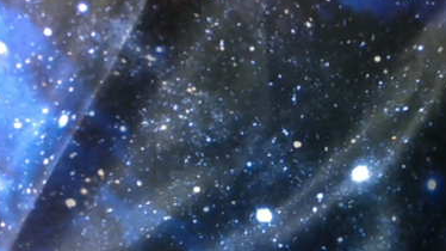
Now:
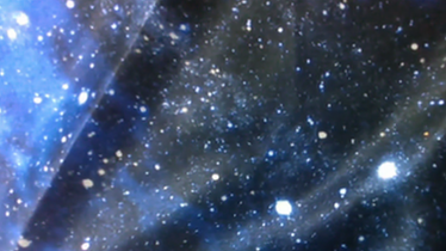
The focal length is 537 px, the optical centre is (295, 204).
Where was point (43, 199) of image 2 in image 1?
[27, 220]
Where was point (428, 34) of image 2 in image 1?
[389, 46]
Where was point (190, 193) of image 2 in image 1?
[172, 206]
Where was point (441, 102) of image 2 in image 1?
[406, 108]
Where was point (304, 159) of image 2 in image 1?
[281, 168]
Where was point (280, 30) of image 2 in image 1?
[252, 49]
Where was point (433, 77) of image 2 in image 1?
[396, 85]
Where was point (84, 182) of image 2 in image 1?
[67, 202]
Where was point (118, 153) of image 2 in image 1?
[100, 172]
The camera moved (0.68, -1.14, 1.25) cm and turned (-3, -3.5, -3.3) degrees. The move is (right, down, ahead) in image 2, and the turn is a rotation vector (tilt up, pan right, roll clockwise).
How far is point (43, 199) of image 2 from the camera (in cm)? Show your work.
Same point in image 1: (27, 220)
Lens distortion: small
With the camera's turn undone = (27, 220) rotated by (3, 3.5, 3.3) degrees = (67, 178)
Shift in x = 67 − 43 = 24 px
Pixels from centre = 67 − 295 = -228 px
Depth = (focal length × move right − pixels from centre × move ahead) ÷ shift = (537 × 0.68 − (-228) × 1.25) ÷ 24 = (365.16 − (-285)) ÷ 24 = 650.16 ÷ 24 = 27.1 cm
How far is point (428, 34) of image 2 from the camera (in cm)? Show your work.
Same point in image 1: (389, 46)
Lens distortion: small
With the camera's turn undone = (389, 46) rotated by (3, 3.5, 3.3) degrees = (435, 19)
Shift in y = 19 − 34 = -15 px
Pixels from centre = 19 − 204 = -185 px
Depth = (focal length × move down − pixels from centre × move ahead) ÷ shift = (537 × (-1.14) − (-185) × 1.25) ÷ (-15) = (-612.18 − (-231.25)) ÷ (-15) = -380.93 ÷ (-15) = 25.4 cm
